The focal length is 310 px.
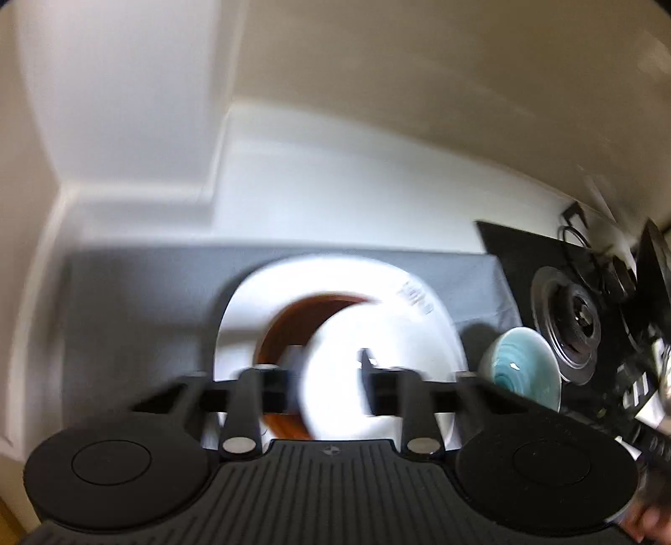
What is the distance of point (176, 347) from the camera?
226 mm

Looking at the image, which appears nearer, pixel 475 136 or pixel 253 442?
pixel 253 442

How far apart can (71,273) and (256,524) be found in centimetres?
28.1

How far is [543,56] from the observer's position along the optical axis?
0.842 ft

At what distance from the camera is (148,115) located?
17.3 centimetres

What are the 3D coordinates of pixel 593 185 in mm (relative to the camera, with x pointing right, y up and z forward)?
(579, 213, 491)

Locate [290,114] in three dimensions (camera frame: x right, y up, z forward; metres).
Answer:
(-0.050, 0.199, 0.336)

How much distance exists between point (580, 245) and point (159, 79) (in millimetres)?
781

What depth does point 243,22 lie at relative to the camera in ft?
0.73

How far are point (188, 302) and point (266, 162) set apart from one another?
7.90 inches

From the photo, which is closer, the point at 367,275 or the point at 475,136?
the point at 367,275

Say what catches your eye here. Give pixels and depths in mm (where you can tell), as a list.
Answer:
- white plate (252, 302): 238 mm
- white bowl (336, 356)
- brown plate (289, 323): 248 mm
- gas burner (575, 319): 355 mm
- grey cloth (147, 302): 230 mm
- dark pot lid (654, 268)

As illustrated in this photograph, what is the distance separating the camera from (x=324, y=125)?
354 millimetres

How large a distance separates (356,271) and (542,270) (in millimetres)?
357

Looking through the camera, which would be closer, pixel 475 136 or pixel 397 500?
pixel 397 500

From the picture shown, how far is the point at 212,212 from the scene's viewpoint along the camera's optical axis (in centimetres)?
28.8

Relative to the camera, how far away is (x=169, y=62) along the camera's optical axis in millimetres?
142

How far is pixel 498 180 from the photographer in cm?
46.0
